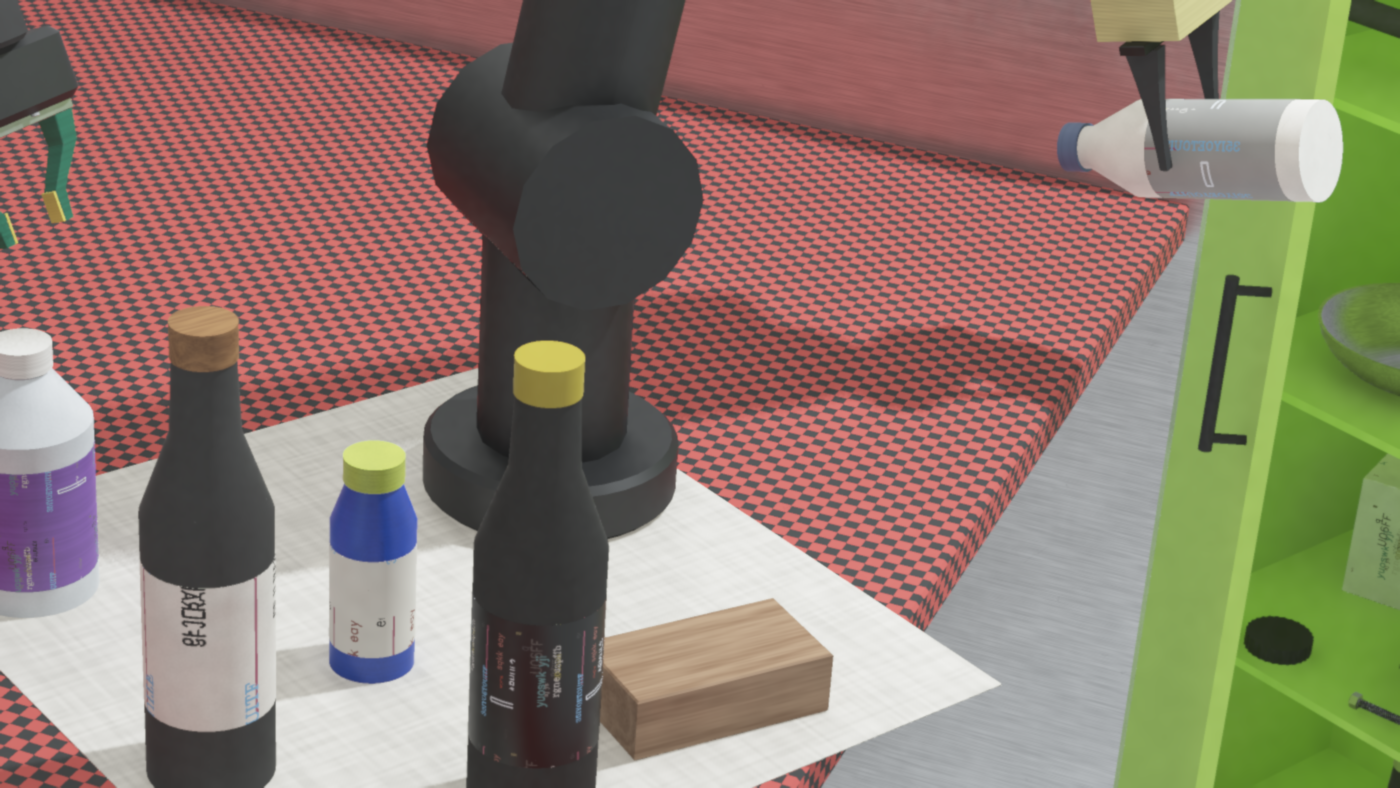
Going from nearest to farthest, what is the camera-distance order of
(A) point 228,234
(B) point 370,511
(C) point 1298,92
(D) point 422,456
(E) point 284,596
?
(B) point 370,511 → (E) point 284,596 → (D) point 422,456 → (A) point 228,234 → (C) point 1298,92

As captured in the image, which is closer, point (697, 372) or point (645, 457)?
point (645, 457)

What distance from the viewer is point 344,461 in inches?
53.34

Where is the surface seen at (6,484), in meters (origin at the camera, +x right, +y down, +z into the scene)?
(-0.341, 0.044, 1.393)

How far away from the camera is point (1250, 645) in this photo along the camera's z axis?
8.210 ft

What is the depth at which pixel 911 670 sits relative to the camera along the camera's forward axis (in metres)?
1.436

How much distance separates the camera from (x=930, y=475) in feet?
5.330

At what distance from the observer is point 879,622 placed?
1.476m

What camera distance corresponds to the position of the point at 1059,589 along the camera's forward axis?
7.140ft

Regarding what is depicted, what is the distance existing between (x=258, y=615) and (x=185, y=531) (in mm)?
57

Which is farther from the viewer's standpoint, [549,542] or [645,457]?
[645,457]

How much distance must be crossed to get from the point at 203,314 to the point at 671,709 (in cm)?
29.8

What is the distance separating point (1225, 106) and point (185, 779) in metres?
0.742

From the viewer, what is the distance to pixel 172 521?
1235mm

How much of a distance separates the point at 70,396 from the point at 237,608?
0.210 metres

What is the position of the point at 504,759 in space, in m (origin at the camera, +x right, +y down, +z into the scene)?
(-0.088, 0.164, 1.269)

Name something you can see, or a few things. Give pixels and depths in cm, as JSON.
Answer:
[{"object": "block", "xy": [711, 678], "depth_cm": 135.5}]

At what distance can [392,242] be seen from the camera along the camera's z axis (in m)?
1.866
